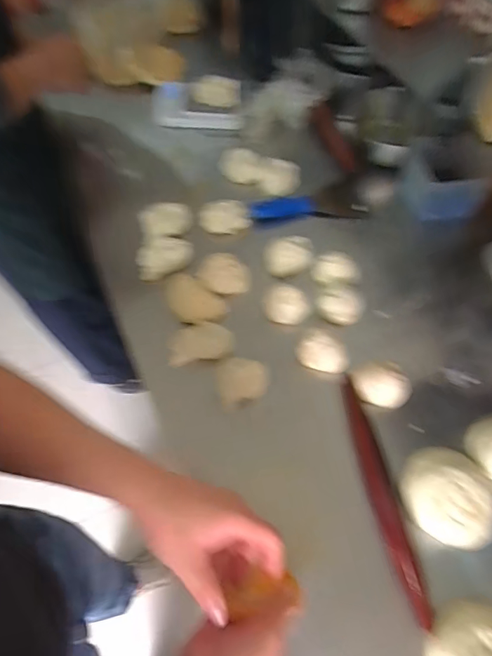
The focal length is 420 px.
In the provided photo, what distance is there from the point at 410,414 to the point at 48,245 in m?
0.801

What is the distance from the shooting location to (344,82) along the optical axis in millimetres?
921

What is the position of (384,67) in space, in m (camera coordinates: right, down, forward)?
(0.284, -0.529, 0.880)

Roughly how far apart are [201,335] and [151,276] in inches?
6.24

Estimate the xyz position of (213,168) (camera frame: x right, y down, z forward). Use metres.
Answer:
(-0.071, -0.352, 0.965)

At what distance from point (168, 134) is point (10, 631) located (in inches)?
38.79

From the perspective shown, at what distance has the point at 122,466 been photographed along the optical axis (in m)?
0.403

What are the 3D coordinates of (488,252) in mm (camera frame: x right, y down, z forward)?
(283, -87, 483)

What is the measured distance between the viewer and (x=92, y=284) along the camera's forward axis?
1.030 m

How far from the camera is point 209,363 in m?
0.711

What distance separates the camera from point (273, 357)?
0.679 m

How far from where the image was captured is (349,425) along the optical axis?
65.6cm

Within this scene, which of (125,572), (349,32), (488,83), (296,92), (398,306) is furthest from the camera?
(125,572)

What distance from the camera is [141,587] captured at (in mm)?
1209

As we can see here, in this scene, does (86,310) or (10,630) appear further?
(86,310)

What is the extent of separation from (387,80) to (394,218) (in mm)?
324

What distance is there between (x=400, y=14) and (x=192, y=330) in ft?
2.285

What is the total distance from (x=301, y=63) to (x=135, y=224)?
1.639 ft

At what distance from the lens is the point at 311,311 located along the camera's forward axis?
729 millimetres

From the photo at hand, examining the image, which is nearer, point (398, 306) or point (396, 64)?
point (398, 306)

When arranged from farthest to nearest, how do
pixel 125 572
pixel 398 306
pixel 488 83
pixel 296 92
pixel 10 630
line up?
1. pixel 125 572
2. pixel 296 92
3. pixel 398 306
4. pixel 488 83
5. pixel 10 630

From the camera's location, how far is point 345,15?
2.618 ft

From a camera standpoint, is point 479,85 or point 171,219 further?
point 171,219
